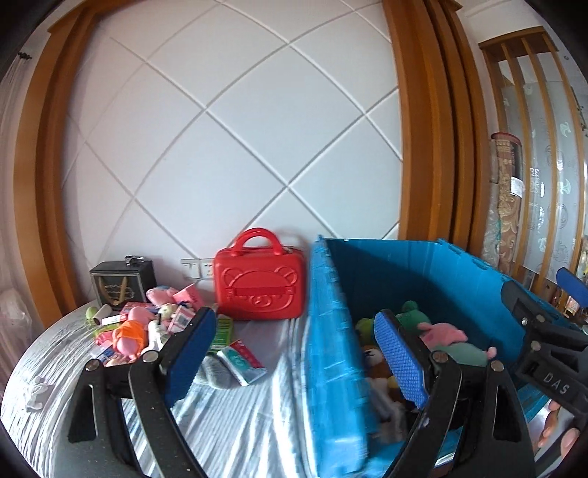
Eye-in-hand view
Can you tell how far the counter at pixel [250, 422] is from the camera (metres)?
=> 0.354 m.
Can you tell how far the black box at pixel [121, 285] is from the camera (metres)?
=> 0.641 m.
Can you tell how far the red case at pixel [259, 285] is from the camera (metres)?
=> 0.667 m.
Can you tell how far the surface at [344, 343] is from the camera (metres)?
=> 0.197 m.
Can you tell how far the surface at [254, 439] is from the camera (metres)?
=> 0.314 m.
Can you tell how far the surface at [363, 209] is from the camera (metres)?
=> 0.822 m.
